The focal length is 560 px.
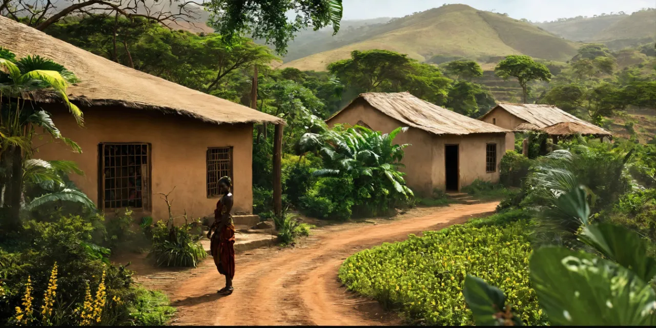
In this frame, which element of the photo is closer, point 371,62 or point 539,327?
point 539,327

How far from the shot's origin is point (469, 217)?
51.0ft

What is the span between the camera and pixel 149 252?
33.5 ft

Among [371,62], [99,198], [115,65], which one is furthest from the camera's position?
[371,62]

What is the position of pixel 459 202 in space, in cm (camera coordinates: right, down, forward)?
(467, 137, 1991)

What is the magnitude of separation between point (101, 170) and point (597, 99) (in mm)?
39070

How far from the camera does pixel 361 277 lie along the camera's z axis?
26.0 ft

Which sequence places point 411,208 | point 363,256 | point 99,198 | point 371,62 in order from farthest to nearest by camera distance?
point 371,62
point 411,208
point 99,198
point 363,256

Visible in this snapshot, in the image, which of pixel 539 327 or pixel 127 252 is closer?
pixel 539 327

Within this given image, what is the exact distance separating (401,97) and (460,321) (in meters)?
18.5

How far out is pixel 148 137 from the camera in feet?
38.3

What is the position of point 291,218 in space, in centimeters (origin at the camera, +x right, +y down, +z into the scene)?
(-85, 128, 1329)

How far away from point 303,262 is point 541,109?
26104 mm

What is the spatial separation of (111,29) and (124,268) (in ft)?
63.2

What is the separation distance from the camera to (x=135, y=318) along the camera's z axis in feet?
20.8

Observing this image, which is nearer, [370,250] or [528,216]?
[370,250]

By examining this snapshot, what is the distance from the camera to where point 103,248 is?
830 centimetres

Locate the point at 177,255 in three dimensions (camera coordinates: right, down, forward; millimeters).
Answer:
(-2629, 1593, 9805)

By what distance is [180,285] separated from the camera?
8.52 metres

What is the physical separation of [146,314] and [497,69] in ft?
143

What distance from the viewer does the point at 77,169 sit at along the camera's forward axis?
9695mm

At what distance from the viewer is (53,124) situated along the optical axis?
936 centimetres

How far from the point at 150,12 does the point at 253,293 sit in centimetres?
1416
